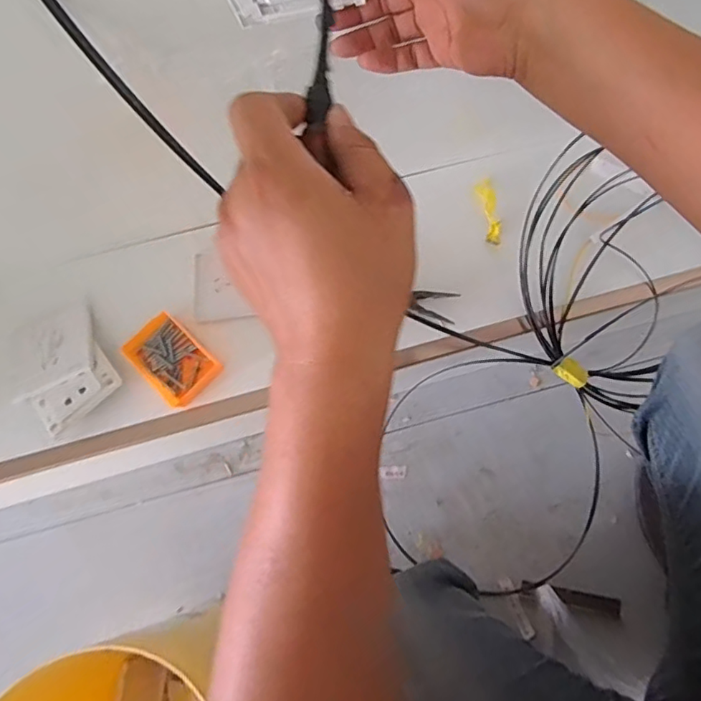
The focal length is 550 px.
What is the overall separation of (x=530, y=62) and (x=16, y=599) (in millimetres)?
914

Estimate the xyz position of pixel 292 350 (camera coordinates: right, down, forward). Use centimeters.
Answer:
(-2.4, -0.2, 25.3)

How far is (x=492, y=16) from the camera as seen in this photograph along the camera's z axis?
258mm

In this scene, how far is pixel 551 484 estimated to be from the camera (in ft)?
2.404

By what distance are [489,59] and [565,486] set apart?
60.1 centimetres

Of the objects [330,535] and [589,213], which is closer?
[330,535]

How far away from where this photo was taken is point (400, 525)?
758 mm

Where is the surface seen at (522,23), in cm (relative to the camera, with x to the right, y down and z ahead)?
(8.9, -17.1, 25.3)

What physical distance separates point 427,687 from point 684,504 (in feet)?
0.752

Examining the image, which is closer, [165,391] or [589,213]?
[589,213]

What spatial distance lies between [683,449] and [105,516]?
2.403ft

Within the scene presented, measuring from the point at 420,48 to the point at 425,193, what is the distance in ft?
0.930

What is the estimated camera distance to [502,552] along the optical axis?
28.82 inches

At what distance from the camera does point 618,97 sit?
0.249 metres

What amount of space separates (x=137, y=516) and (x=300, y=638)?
2.109 feet

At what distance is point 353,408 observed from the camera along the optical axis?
0.239m

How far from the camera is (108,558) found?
2.758 ft

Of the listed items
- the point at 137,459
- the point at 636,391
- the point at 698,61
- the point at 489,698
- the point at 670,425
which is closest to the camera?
the point at 698,61

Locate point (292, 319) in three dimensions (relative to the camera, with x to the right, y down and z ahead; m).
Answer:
(-0.024, -0.016, 0.253)

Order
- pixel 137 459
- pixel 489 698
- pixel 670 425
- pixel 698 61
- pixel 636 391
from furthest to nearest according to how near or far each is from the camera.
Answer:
1. pixel 137 459
2. pixel 636 391
3. pixel 670 425
4. pixel 489 698
5. pixel 698 61

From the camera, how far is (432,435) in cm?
77.7

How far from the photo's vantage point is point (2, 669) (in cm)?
84.1

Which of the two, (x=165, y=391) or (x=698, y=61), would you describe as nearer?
(x=698, y=61)
